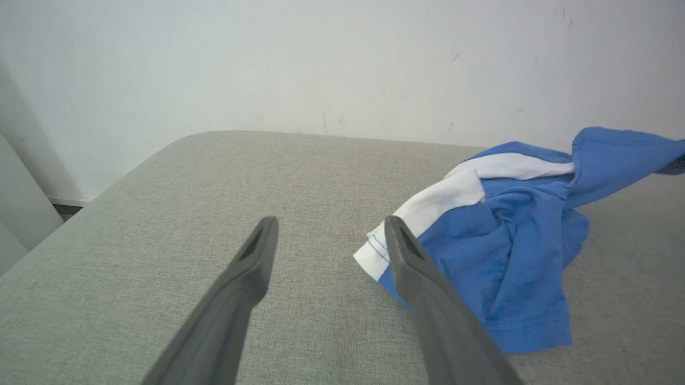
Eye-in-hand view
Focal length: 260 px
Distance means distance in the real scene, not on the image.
**How long would a straight line from the spot at (x=487, y=197) to the spot at (x=260, y=84) be? A rough figure will do.**
about 514 millimetres

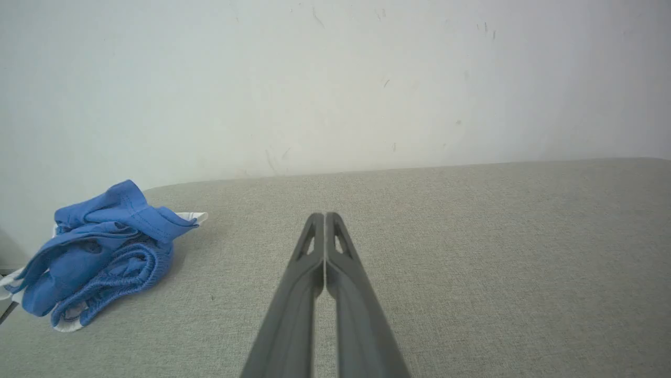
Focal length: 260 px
**How long would a straight line from the spot at (x=205, y=46) to the spot at (x=138, y=349) be? A rough figure will do.**
about 444 millimetres

